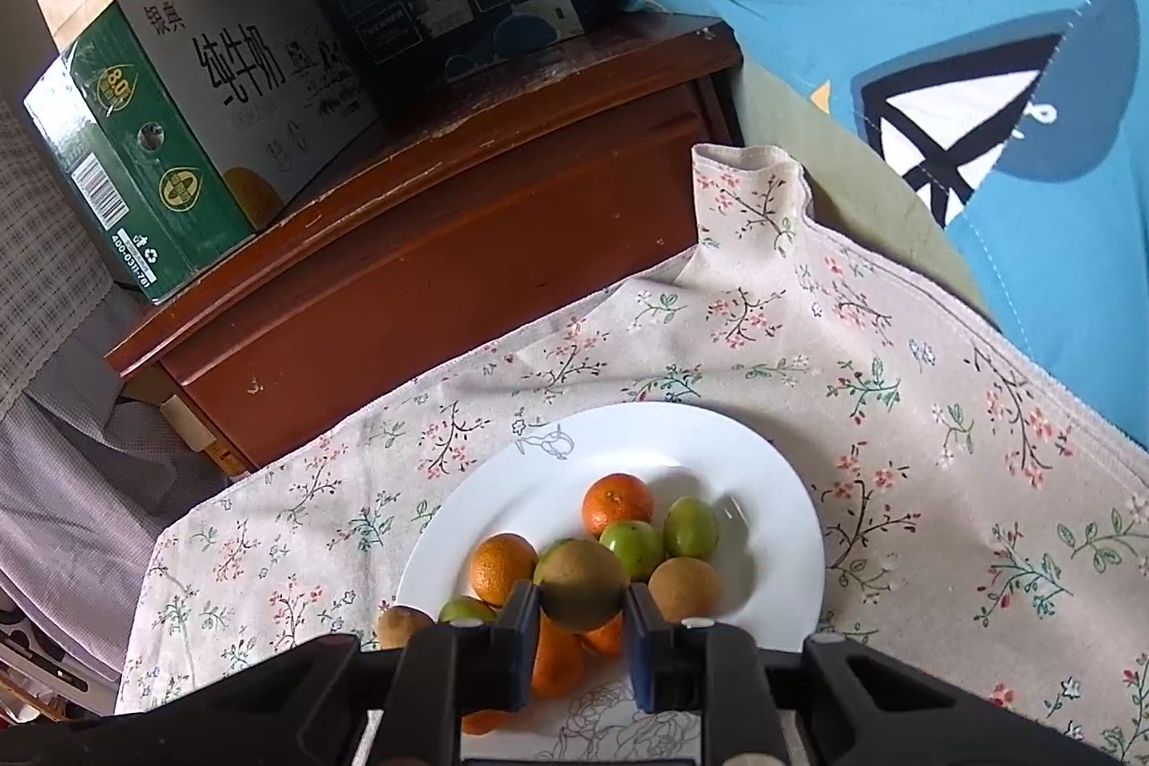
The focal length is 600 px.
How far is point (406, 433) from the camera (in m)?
0.389
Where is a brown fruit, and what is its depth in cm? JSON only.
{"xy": [685, 588], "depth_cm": 22.4}
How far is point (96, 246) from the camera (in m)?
0.560
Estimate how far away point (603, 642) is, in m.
0.225
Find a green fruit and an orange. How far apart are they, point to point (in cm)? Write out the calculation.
Green fruit: at (640, 548), depth: about 23.6 cm
Orange: at (618, 497), depth: about 26.2 cm
Offset in the image plane: about 2.0 cm
Depth offset = 26.2 - 23.6 = 2.6 cm
Straight-line distance = sqrt(offset in the image plane^2 + depth offset^2) = sqrt(2.0^2 + 2.6^2) = 3.3 cm
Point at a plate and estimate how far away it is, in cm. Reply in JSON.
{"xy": [770, 559], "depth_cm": 23.5}
